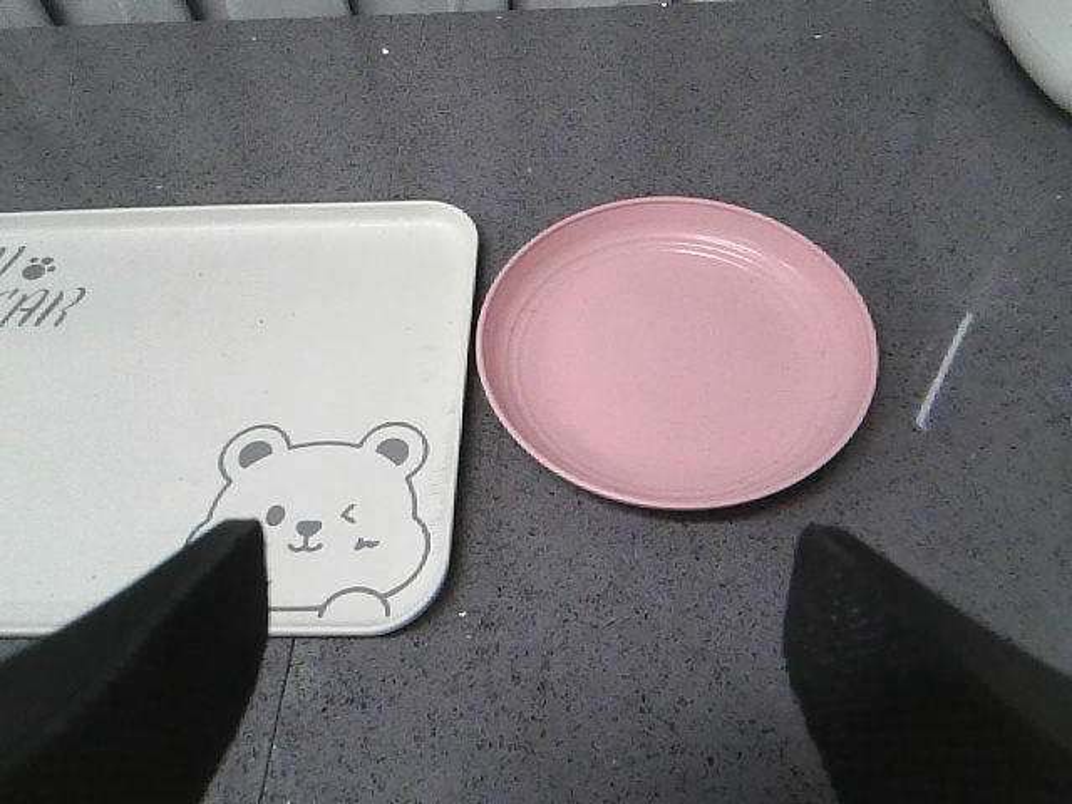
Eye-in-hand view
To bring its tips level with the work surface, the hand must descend 0.244 m.
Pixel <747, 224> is 0.027 m above the work surface.
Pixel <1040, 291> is 0.000 m above the work surface.
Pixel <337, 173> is 0.000 m above the work surface.
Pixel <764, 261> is 0.018 m above the work surface.
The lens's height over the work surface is 0.358 m.
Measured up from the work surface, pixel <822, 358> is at 0.016 m.
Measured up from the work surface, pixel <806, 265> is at 0.025 m.
